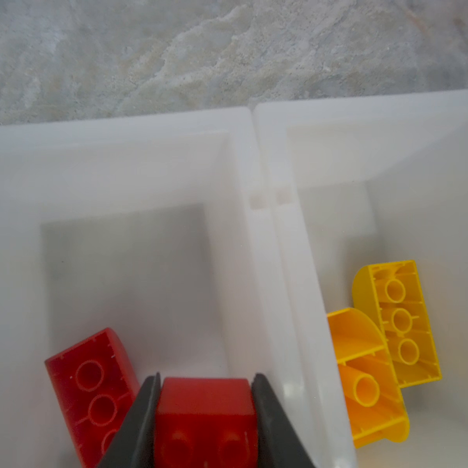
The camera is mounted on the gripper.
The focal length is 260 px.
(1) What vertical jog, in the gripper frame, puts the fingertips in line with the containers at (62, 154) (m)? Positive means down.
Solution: -0.071
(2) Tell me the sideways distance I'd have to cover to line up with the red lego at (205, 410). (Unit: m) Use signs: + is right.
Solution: +0.001
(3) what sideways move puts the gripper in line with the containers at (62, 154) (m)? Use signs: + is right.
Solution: -0.048
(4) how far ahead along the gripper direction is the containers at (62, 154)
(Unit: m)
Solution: 0.034
